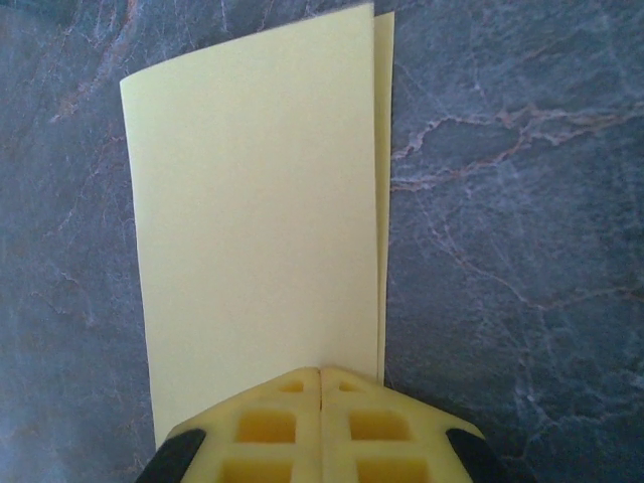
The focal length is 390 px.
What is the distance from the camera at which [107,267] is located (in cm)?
12.5

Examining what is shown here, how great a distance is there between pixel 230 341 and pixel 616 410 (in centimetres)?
7.0

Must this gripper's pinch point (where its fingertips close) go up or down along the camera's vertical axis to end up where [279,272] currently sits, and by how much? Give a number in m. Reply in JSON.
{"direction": "up", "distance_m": 0.029}

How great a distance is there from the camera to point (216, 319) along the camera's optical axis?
9.0 centimetres

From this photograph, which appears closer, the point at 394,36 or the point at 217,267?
the point at 394,36

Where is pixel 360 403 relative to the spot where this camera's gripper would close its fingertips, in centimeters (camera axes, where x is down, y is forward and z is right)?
(-0.9, -3.2, 0.5)

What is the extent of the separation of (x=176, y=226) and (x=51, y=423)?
6.18 inches

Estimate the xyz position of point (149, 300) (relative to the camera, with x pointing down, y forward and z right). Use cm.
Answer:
(1.7, 11.0, -5.0)

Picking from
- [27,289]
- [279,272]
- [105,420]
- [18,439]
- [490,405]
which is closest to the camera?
[490,405]

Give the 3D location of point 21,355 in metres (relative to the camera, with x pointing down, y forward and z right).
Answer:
(0.061, 0.203, -0.159)

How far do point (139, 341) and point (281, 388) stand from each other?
0.066 m

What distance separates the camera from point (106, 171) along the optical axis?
0.384ft

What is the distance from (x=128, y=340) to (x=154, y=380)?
17mm

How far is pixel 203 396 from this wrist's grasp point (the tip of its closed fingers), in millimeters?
32

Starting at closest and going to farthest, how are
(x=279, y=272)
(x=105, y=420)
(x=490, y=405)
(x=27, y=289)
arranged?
(x=490, y=405) → (x=279, y=272) → (x=105, y=420) → (x=27, y=289)

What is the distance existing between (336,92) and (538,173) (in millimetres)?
33

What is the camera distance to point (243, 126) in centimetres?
7.7

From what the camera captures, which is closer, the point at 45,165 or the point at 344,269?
the point at 344,269

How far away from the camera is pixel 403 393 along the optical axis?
63 millimetres

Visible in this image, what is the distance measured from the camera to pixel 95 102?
11.6cm

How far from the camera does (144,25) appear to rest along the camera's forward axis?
0.312 feet

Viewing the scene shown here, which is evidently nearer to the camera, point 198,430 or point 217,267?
point 198,430

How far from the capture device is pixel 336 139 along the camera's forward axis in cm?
6.4

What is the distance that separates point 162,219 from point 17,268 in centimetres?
14.1

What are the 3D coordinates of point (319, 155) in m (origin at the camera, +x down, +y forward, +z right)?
(-0.014, 0.067, -0.001)

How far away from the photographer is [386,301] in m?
0.062

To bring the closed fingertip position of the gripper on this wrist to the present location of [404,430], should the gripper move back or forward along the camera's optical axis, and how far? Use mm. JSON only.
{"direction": "back", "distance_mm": 35}
